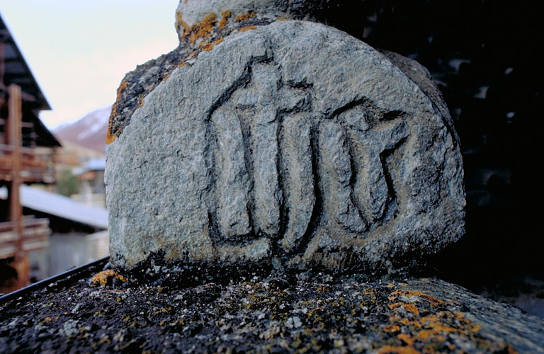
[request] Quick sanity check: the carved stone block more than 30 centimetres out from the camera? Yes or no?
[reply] yes
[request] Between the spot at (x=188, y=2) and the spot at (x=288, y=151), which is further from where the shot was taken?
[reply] the spot at (x=188, y=2)
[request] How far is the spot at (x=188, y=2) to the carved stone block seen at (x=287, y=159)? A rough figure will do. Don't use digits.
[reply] twenty-eight centimetres
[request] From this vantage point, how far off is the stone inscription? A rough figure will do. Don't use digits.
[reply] forty-seven centimetres
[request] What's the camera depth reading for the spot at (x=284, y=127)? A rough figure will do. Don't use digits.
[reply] forty-seven centimetres
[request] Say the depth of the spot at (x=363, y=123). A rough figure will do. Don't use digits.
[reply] forty-seven centimetres
